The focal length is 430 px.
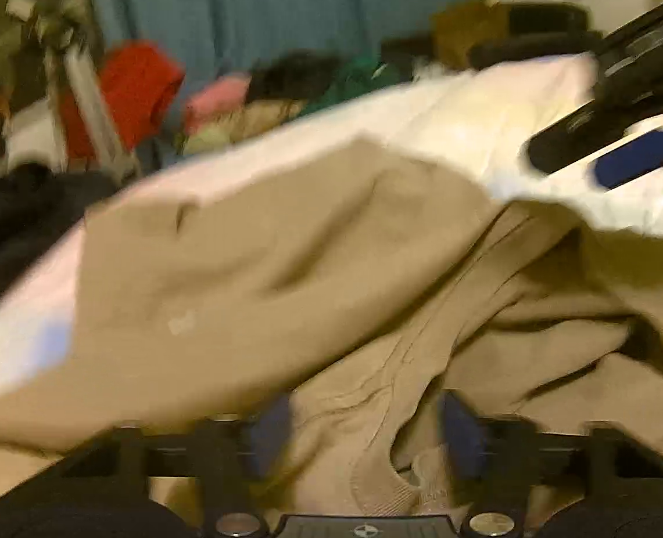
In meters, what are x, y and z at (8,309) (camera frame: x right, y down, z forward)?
(-0.337, 0.038, 0.349)

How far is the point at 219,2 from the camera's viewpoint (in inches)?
47.01

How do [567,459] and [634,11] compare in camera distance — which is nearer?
[567,459]

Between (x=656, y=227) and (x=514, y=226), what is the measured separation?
0.463 feet

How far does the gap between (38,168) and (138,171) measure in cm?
73.0

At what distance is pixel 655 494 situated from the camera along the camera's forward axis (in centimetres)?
5.0

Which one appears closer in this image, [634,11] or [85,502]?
[85,502]

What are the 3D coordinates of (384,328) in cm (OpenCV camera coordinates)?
(2.1, 2.4, 16.8)

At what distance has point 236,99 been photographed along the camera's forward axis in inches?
48.88

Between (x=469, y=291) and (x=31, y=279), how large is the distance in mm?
447

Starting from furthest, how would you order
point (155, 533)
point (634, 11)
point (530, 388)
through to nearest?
point (634, 11)
point (530, 388)
point (155, 533)

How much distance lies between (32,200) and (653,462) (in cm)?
55.3

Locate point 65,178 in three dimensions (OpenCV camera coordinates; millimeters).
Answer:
(-337, -116, 457)

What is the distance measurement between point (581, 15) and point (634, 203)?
1.518 meters

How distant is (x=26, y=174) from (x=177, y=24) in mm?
1035

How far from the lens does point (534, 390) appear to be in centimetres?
13.6

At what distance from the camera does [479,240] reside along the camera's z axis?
182 mm

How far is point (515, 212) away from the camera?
0.177 metres

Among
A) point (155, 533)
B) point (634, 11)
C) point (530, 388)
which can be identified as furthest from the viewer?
point (634, 11)

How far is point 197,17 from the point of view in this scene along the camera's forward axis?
1.189 metres

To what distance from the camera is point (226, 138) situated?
1.182m

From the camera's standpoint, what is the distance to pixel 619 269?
0.145 m
